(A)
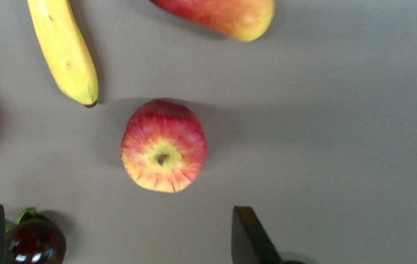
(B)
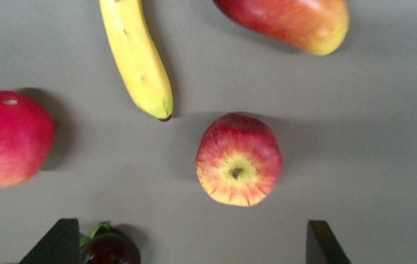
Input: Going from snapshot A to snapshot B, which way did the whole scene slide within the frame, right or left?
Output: right
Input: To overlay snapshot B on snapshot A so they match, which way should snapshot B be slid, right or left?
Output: left
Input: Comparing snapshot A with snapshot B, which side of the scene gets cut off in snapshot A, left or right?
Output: left
